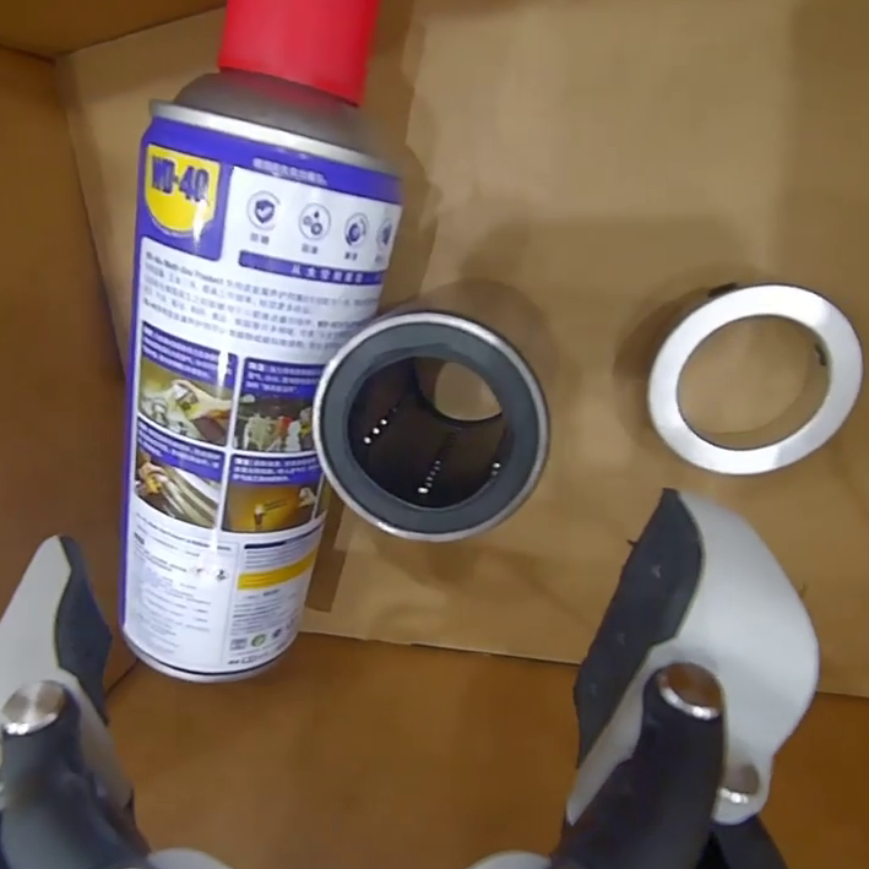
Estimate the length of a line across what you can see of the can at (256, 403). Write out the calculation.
Real span ≈ 16.5 cm
Opposite edges: (239, 677), (277, 80)
Span in the image = sqrt((277 - 239)^2 + (677 - 80)^2) = 598 px
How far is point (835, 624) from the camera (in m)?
0.18
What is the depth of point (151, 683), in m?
0.23
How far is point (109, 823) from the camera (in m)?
0.07
